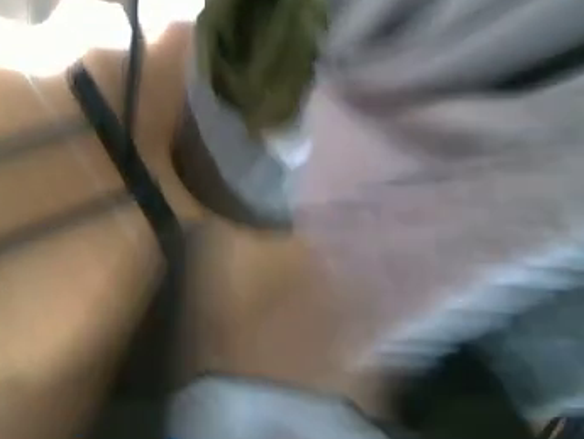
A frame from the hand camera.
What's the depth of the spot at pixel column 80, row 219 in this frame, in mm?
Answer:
About 892 millimeters
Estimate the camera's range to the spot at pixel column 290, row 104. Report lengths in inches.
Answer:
About 23.2 inches
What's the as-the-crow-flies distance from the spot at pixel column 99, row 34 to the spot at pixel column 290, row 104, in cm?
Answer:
About 64.0 centimeters
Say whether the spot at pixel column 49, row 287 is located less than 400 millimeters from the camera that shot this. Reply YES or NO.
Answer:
NO
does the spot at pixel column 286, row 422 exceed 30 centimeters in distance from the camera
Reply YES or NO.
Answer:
YES
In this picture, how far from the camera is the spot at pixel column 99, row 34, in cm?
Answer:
About 105.4 centimeters
